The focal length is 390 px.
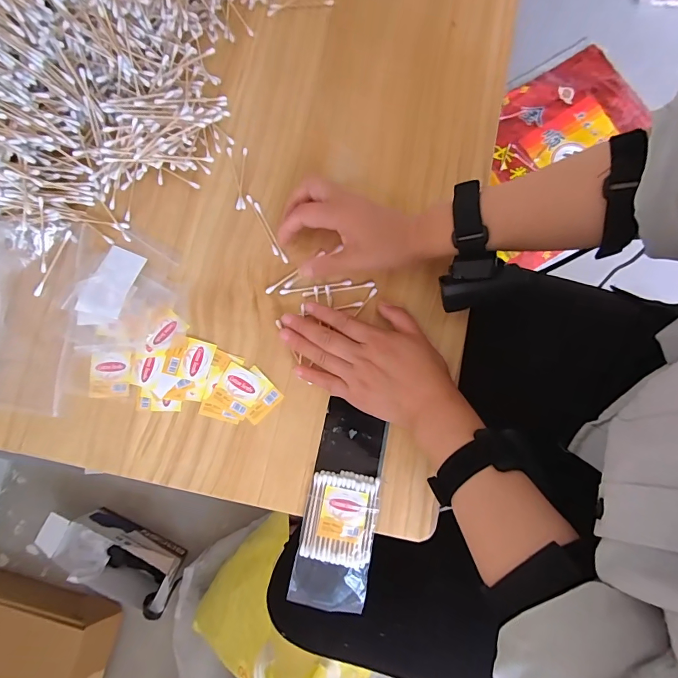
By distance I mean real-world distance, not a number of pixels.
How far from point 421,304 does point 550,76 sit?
1.036 meters

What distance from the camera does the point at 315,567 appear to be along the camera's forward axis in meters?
0.345

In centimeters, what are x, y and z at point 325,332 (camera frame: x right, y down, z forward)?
(-1.2, -0.6, 35.6)

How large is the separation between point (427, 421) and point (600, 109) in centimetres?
115.1

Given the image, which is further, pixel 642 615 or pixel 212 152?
pixel 212 152

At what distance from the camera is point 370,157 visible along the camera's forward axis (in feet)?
1.397

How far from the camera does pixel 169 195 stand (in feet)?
1.339

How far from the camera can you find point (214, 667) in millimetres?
766

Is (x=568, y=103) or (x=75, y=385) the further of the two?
(x=568, y=103)

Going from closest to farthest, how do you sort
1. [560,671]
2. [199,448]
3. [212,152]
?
[560,671] < [199,448] < [212,152]

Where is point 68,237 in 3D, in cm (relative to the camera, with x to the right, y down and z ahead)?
(-27.1, -10.1, 39.4)

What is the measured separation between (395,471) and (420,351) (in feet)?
0.375

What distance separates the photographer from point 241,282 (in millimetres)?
394

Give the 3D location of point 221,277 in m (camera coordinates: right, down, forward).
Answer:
(-0.118, -0.061, 0.394)

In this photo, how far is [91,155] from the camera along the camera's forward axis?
0.397 m

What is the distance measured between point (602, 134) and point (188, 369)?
118.8 centimetres

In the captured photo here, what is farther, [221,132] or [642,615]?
[221,132]

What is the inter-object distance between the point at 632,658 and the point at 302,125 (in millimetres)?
493

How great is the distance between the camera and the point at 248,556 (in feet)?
2.266

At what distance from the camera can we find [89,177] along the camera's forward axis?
0.403 metres

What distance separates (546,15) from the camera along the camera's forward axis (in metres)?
1.056

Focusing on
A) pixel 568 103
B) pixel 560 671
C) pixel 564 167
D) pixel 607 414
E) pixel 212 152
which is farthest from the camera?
pixel 568 103

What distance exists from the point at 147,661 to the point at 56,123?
1052mm
